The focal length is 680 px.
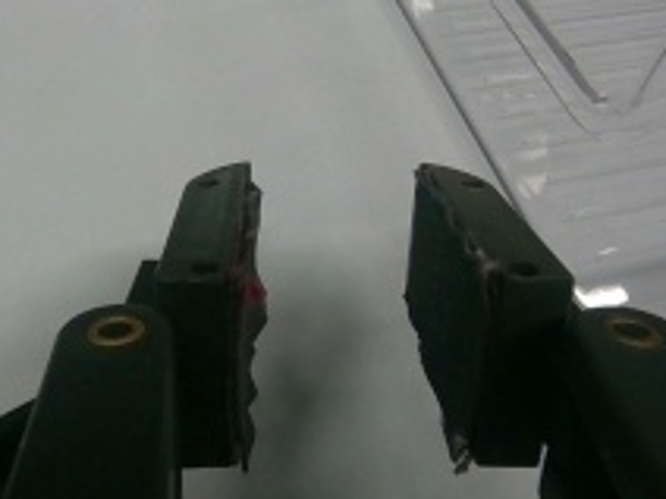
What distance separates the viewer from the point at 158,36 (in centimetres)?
18.8

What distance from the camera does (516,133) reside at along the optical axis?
0.588 feet

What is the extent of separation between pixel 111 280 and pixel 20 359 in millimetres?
24

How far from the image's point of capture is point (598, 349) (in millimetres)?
73

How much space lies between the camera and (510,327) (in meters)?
0.08

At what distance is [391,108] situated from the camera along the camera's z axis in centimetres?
18.4

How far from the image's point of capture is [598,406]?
68 millimetres

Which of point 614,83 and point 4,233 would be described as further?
point 614,83

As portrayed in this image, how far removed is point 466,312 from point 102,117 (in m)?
0.12

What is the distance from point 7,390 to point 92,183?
0.05m

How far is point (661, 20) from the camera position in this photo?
22.4cm

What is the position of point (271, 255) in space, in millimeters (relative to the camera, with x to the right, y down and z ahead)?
(-14, 1, 153)

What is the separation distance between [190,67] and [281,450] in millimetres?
107

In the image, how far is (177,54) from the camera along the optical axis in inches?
7.29

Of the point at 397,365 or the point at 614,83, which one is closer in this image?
the point at 397,365

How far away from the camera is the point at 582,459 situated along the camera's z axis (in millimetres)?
70

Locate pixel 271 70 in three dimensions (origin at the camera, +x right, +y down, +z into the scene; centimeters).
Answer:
(-1.7, -5.0, 18.6)

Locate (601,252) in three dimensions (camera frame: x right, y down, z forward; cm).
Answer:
(7.2, 0.0, 19.3)

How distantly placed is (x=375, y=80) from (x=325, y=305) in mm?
73

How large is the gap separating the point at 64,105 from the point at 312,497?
11.5 centimetres
